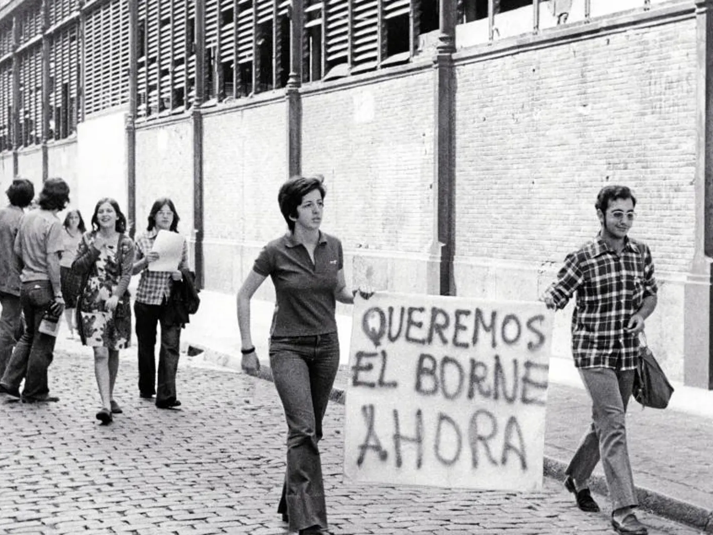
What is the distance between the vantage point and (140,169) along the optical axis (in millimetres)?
29789

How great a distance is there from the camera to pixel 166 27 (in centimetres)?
2798

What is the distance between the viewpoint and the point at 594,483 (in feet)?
25.1

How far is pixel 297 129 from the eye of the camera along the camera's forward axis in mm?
21185

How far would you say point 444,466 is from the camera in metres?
6.89

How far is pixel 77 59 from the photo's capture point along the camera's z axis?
3606 centimetres

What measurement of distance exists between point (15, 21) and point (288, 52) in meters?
25.1

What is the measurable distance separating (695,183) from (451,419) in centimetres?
569

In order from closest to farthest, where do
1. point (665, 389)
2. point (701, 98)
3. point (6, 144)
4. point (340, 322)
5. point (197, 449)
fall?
point (665, 389)
point (197, 449)
point (701, 98)
point (340, 322)
point (6, 144)

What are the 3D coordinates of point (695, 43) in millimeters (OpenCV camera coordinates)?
(3107, -2054, 11832)

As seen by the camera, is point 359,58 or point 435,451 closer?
point 435,451

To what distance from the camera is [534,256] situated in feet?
47.8

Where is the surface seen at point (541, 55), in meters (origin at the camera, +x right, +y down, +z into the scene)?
(2.06, -2.36, 14.35)

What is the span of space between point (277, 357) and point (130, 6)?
82.1 feet

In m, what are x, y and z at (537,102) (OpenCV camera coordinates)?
(2.03, -1.85, 14.43)

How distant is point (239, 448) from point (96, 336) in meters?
1.71

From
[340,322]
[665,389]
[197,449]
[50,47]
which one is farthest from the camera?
[50,47]

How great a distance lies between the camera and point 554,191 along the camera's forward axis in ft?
46.3

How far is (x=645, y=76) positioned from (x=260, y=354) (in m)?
5.24

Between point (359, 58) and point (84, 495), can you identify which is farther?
point (359, 58)

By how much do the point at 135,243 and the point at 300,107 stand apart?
35.7 ft

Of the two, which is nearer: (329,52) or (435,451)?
(435,451)

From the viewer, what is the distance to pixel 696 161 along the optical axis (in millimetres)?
11753
